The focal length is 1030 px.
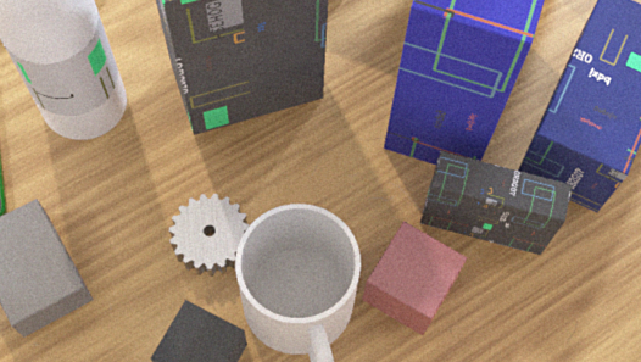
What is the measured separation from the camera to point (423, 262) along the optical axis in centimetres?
66.7

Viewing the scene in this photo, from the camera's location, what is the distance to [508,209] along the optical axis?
65.9 cm

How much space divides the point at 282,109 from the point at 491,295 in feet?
0.662

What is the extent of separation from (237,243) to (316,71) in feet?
0.426

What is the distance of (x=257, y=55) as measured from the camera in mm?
669

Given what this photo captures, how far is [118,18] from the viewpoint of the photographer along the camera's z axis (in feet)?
2.564

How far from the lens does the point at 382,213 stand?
2.394ft

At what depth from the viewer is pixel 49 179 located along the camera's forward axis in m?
0.734

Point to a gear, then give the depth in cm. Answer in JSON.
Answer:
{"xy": [202, 224], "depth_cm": 70.5}

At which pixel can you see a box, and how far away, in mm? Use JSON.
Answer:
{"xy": [495, 204], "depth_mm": 657}

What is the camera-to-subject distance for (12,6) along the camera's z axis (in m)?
0.597

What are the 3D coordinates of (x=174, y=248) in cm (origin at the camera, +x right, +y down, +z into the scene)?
(-9.8, 4.5, 70.9)

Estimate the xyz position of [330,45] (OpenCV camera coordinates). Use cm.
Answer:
(0.8, -10.1, 77.8)

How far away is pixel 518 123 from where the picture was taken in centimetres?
75.8
